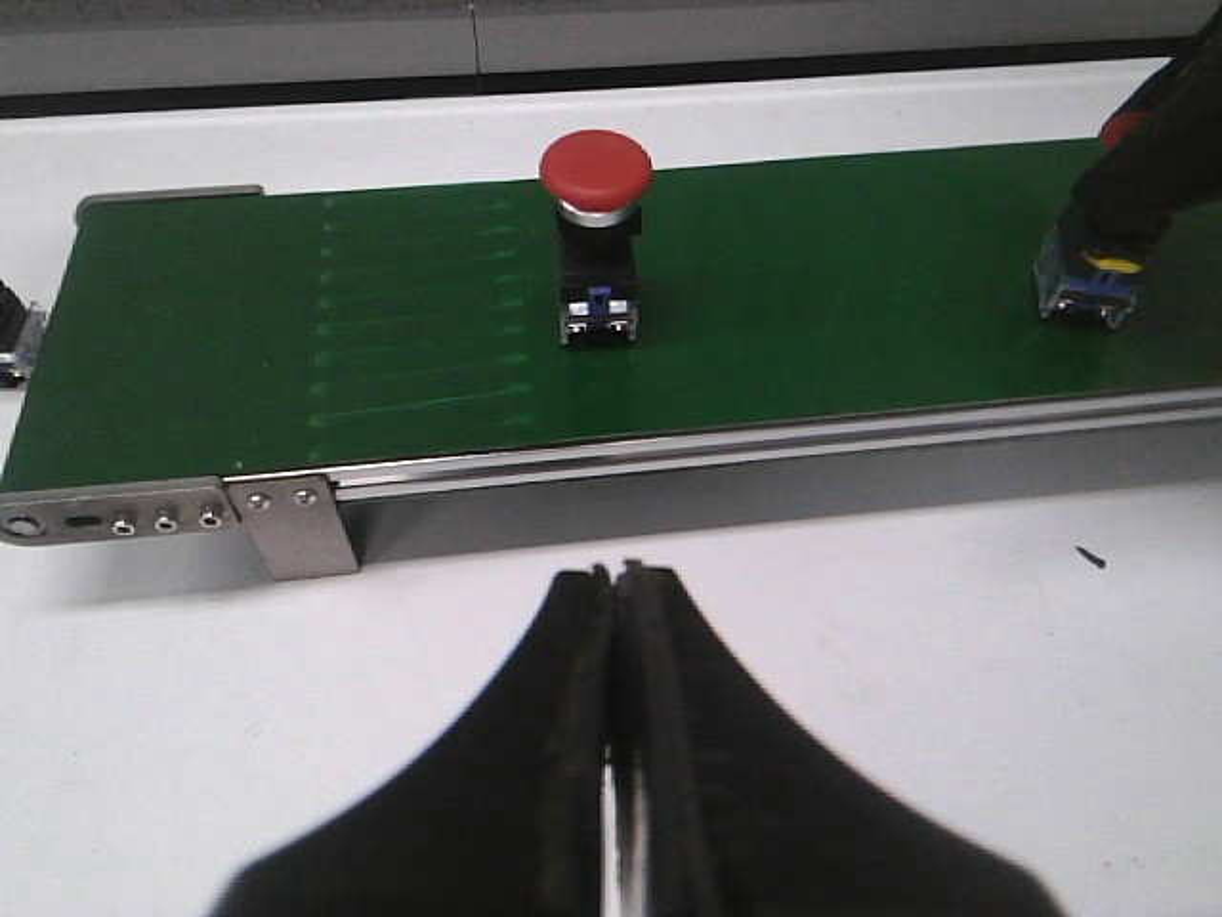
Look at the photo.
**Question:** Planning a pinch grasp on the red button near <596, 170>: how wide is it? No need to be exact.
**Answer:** 4 cm

